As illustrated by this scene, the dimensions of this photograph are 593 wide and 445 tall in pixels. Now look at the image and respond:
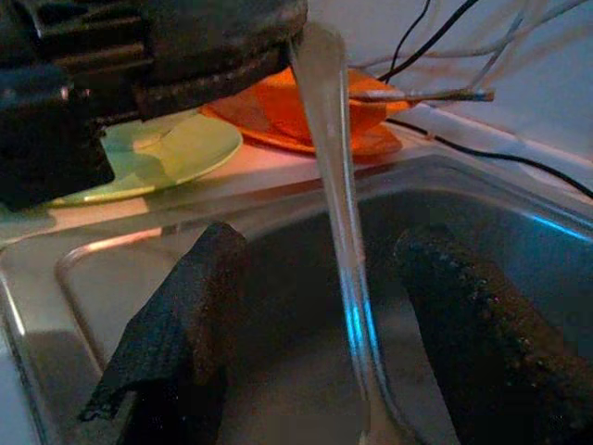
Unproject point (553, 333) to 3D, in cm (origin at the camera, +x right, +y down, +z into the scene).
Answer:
(4.3, 1.9, 6.2)

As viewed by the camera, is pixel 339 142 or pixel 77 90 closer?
pixel 77 90

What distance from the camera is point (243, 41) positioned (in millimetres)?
112

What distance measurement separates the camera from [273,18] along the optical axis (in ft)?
0.378

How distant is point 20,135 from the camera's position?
0.083 meters

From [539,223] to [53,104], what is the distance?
0.388 metres

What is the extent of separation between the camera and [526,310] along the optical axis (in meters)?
0.066

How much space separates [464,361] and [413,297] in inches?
0.98

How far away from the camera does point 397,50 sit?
49.1 centimetres

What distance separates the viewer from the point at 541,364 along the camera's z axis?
0.057 m

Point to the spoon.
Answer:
(338, 231)

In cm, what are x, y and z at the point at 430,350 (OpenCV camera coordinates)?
(3.1, 2.9, 8.4)

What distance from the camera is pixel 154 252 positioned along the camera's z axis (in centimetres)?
19.7

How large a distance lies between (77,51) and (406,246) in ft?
0.320

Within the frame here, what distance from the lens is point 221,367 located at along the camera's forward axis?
75mm

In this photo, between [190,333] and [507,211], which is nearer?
[190,333]

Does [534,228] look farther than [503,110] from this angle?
No

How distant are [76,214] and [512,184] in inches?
15.92
